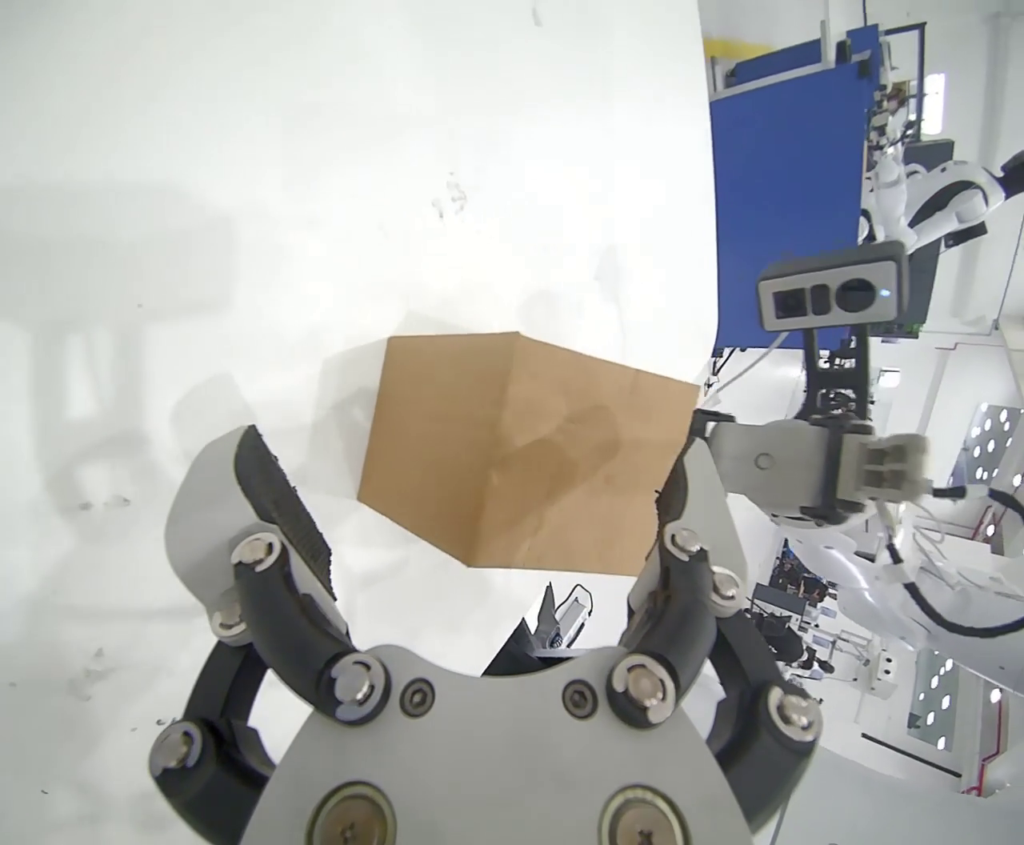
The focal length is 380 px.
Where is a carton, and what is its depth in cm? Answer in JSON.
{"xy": [520, 456], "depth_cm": 13.0}
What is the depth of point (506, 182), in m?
0.213
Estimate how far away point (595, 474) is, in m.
0.149
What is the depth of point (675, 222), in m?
0.379
